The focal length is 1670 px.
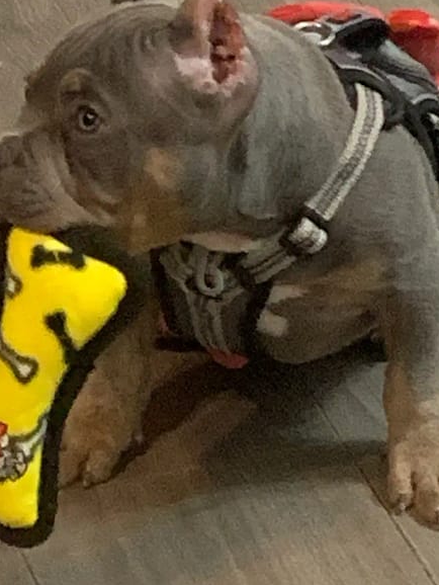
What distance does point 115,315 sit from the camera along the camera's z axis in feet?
4.30

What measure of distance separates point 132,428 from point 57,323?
0.91 ft

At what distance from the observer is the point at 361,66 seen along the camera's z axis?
143cm

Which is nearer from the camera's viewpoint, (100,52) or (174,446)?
(100,52)

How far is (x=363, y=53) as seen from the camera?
1479 millimetres

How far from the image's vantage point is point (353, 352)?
65.5 inches

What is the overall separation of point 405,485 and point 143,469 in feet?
0.80

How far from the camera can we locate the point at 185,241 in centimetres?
138

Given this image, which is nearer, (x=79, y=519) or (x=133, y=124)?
(x=133, y=124)

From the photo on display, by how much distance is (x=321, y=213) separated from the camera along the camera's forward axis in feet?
4.39

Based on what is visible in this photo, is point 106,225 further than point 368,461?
No

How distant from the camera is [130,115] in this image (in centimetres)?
121

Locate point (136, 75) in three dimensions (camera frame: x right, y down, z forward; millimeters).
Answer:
(-60, -157, 1200)

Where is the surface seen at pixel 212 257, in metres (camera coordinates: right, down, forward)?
(-0.01, -0.03, 1.40)

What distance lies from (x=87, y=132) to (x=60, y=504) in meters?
0.43

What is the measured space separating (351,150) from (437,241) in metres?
0.13

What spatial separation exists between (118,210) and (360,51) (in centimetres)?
34

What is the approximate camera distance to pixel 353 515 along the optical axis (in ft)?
4.93

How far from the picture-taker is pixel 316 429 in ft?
5.20

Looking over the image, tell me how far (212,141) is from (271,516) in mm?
416

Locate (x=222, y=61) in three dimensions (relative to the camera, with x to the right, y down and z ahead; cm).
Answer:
(0, -17, 121)
